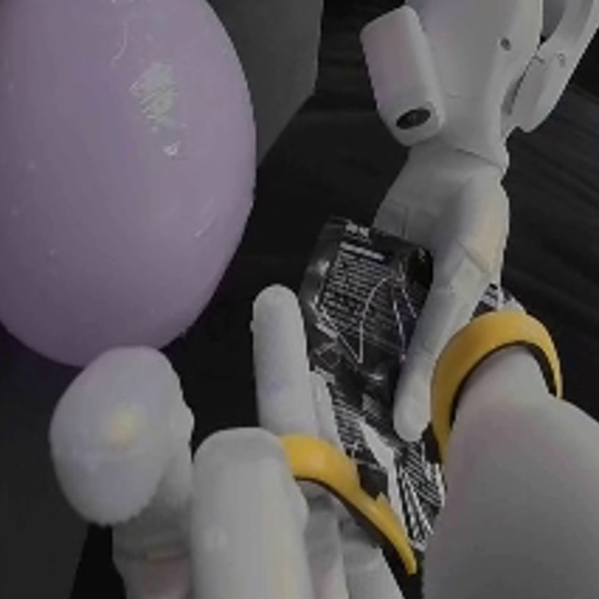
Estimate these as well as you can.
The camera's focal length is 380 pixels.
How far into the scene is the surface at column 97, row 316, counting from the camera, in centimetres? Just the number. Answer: 16.7
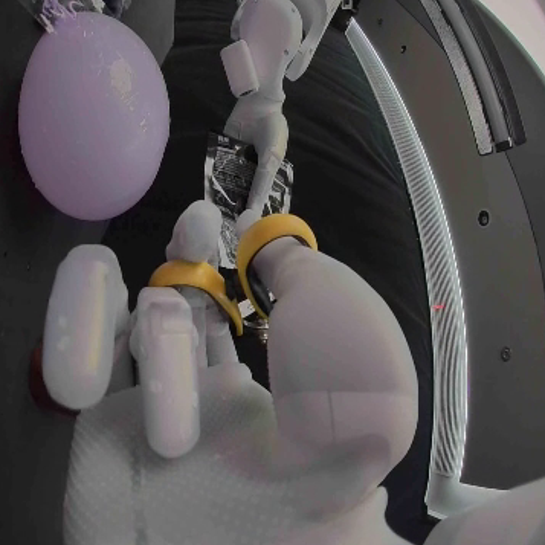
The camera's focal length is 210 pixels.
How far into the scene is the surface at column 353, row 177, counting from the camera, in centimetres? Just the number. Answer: 110.2
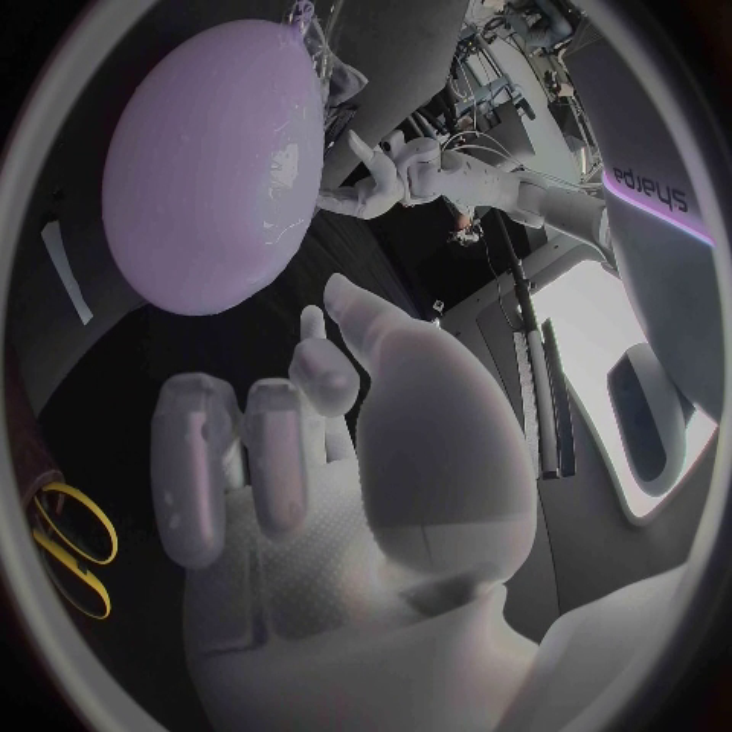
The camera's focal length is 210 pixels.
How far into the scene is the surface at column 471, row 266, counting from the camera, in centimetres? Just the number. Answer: 241.9
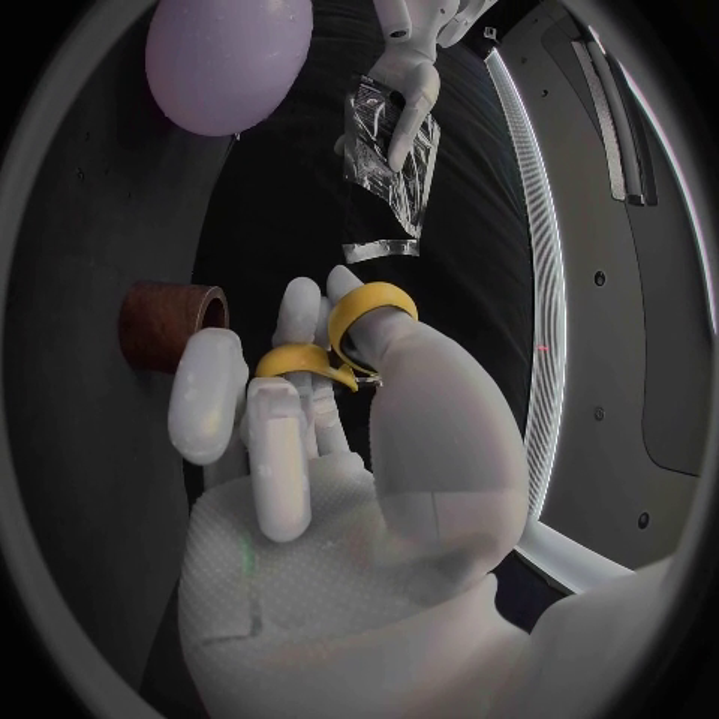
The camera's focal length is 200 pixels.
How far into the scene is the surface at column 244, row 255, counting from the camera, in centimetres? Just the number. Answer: 56.1
